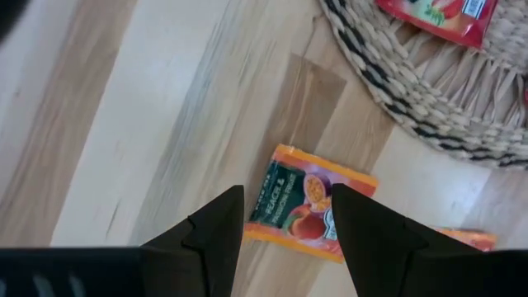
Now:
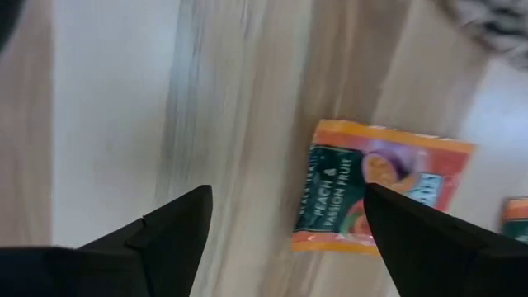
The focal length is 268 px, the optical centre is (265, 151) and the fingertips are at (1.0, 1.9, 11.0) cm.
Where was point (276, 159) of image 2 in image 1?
[245, 166]
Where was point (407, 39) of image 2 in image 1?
[342, 104]
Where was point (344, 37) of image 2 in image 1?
[302, 96]
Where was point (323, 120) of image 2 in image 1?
[281, 145]
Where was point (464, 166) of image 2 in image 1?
[372, 194]
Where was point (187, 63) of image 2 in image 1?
[198, 91]
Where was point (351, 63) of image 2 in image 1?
[305, 112]
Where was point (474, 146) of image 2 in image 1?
[378, 182]
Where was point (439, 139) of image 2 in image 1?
[357, 173]
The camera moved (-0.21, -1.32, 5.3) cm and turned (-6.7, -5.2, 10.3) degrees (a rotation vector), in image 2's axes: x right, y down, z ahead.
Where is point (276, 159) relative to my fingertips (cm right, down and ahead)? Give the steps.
Same point in image 1: (245, 166)
Lens distortion: small
Corrected for the turn = (245, 166) rotated by (6.7, 5.2, -10.3) degrees = (269, 136)
Shift in y = 136 - 159 = -23 px
Pixels from centre = 136 - 151 = -15 px
Depth = (focal length * move down - pixels from centre * move ahead) / shift = (268 * (-1.32) - (-15) * 5.3) / (-23) = (-353.76 - (-79.5)) / (-23) = -274.26 / (-23) = 11.9 cm
Right of the camera = (x - centre x) * depth / focal length = (276 - 265) * 11.9 / 268 = 0.5 cm
Down from the camera = (y - centre y) * depth / focal length = (159 - 151) * 11.9 / 268 = 0.4 cm
From the fingertips = (right, down, depth) - fingertips = (0.5, 0.4, 11.9) - (1.0, 1.9, 11.0) = (-0.5, -1.5, 0.9) cm
Would closing now pinch that exact spot? maybe
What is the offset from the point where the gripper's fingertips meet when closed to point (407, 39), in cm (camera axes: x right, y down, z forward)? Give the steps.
Same point in image 1: (342, 104)
Lens distortion: small
Corrected for the turn = (342, 104) rotated by (6.7, 5.2, -10.3) degrees = (359, 53)
Shift in x = 359 - 407 = -48 px
Pixels from centre = 359 - 265 = 94 px
Depth = (focal length * move right - pixels from centre * move ahead) / shift = (268 * (-0.21) - 94 * 5.3) / (-48) = (-56.28 - 498.2) / (-48) = -554.48 / (-48) = 11.6 cm
Right of the camera = (x - centre x) * depth / focal length = (407 - 265) * 11.6 / 268 = 6.1 cm
Down from the camera = (y - centre y) * depth / focal length = (39 - 151) * 11.6 / 268 = -4.8 cm
From the fingertips = (right, down, depth) - fingertips = (6.1, -4.8, 11.6) - (1.0, 1.9, 11.0) = (5.1, -6.7, 0.6) cm
Would closing now pinch that exact spot? no
